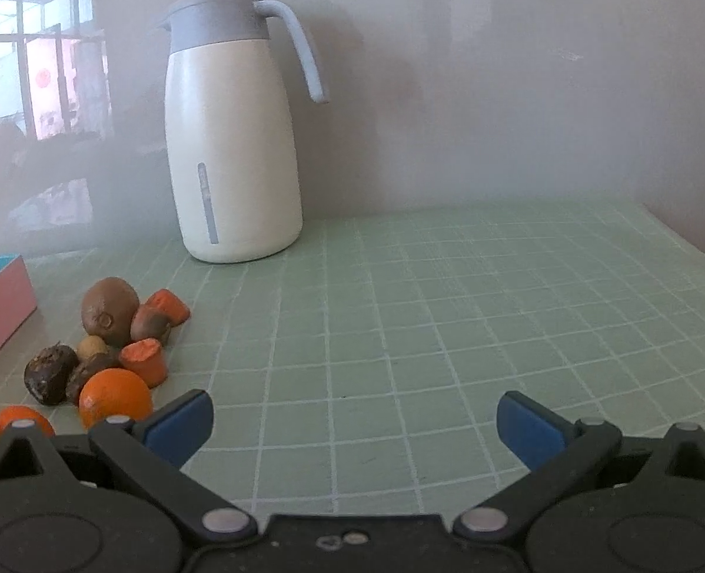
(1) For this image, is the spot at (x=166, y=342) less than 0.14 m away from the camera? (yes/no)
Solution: No
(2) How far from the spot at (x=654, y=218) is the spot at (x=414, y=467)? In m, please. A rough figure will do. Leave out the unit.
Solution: 0.49
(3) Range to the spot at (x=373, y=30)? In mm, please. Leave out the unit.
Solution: 434
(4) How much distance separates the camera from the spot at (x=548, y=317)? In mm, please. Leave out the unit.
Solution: 294
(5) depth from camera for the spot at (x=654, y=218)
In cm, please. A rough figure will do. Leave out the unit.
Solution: 47
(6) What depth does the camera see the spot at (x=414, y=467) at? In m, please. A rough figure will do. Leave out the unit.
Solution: 0.19
